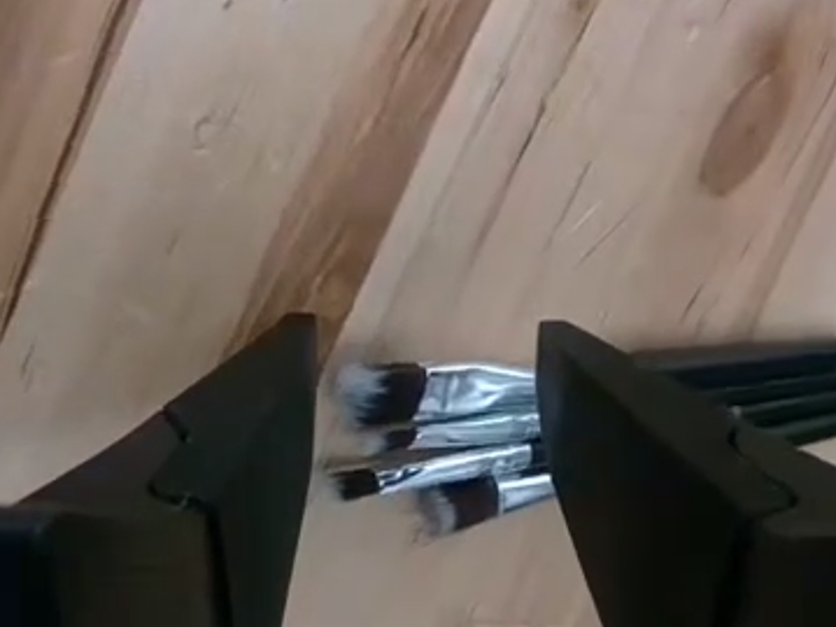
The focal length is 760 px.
| range to the silver ferrule near [471, 388] from gripper tips | 1 centimetre |
